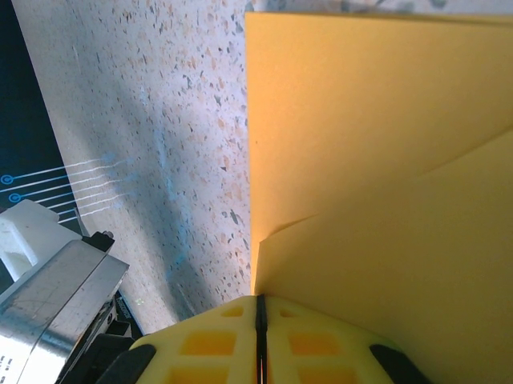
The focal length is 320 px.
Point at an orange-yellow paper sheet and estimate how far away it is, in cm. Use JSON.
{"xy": [369, 107], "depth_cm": 5.2}
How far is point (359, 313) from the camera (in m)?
0.067
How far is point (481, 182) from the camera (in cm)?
4.4
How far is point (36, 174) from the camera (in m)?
0.562
